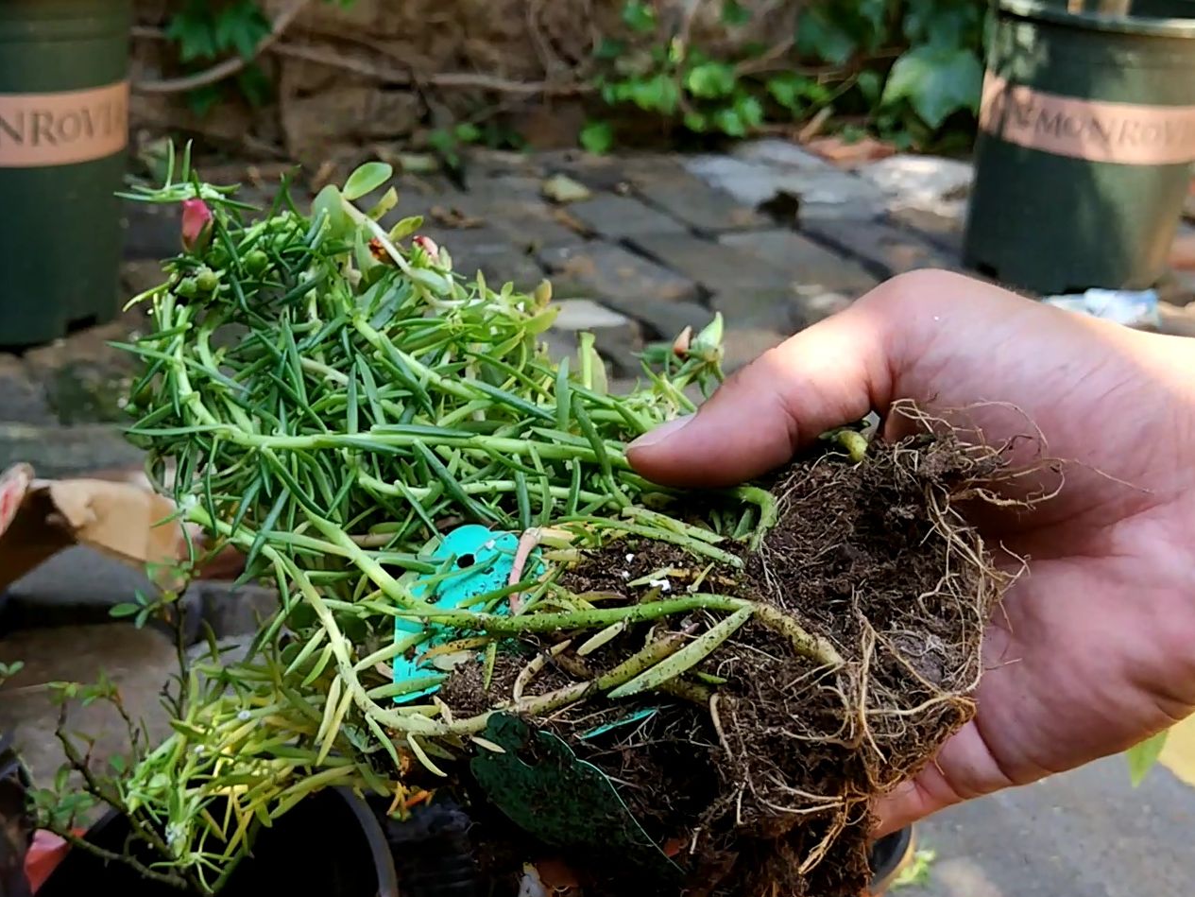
[INFO] the green leaf at (935, 82) aperture needed: 0.08 meters
[INFO] nearest to cam (the white plastic scrap at (1113, 306)|the green leaf at (935, 82)): the white plastic scrap
